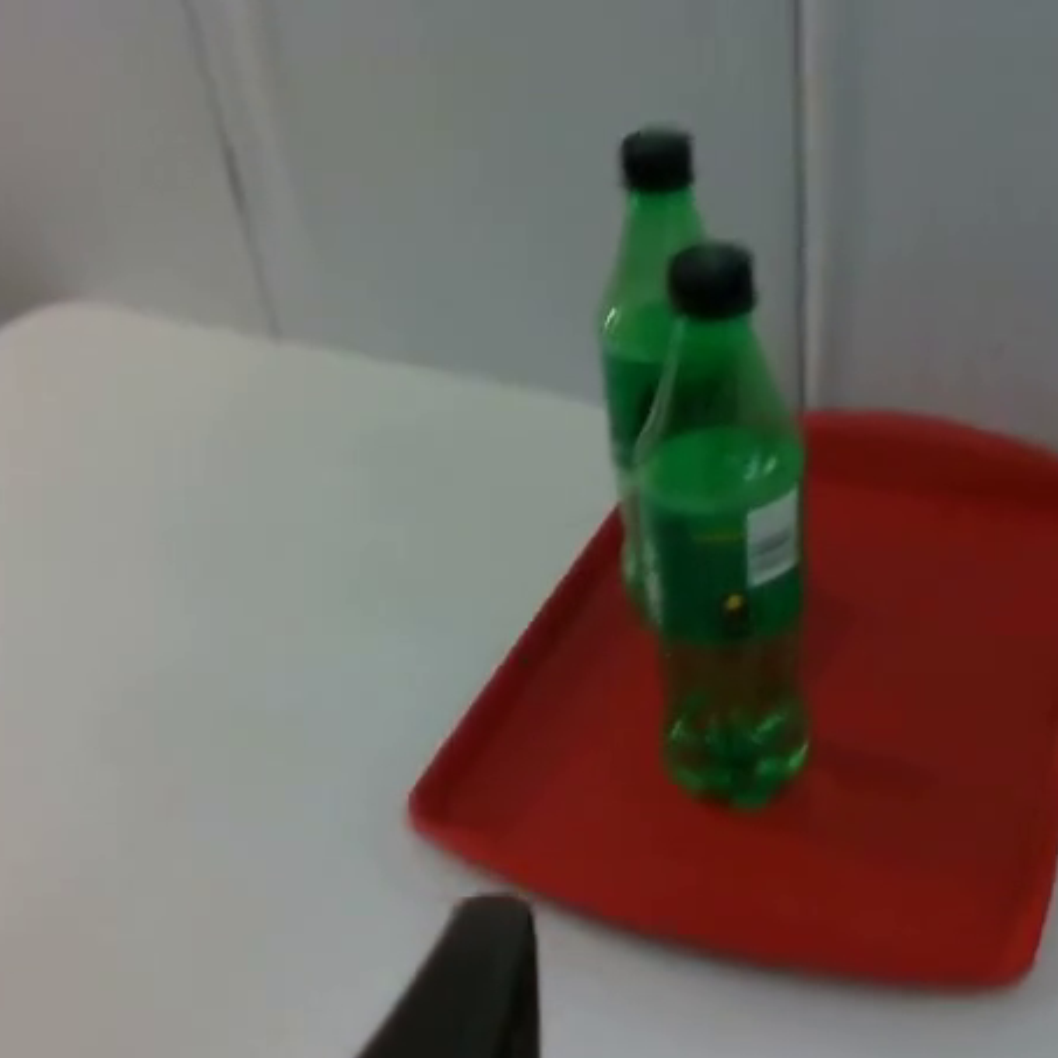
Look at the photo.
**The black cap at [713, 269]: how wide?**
approximately 1.1 inches

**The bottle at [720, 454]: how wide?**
approximately 2.3 inches

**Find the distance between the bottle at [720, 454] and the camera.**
approximately 19.8 inches

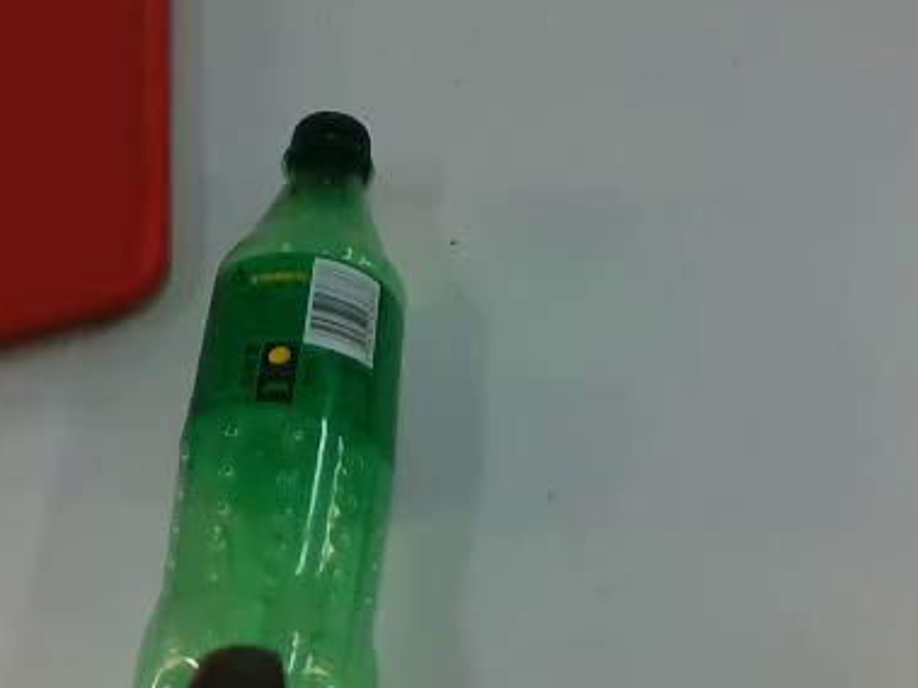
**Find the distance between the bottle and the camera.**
approximately 15.5 inches

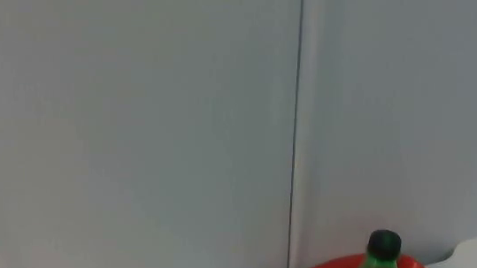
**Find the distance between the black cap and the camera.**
approximately 20.0 inches

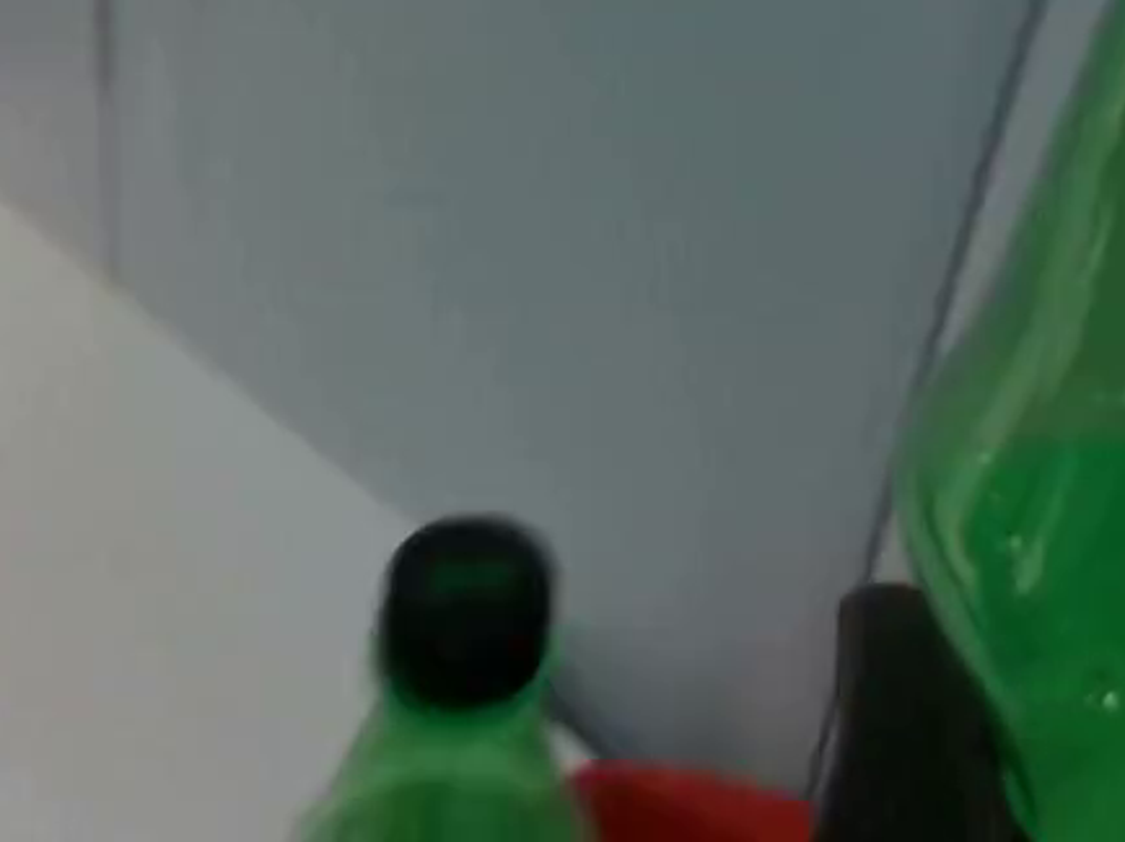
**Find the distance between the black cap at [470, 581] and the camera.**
approximately 10.4 inches

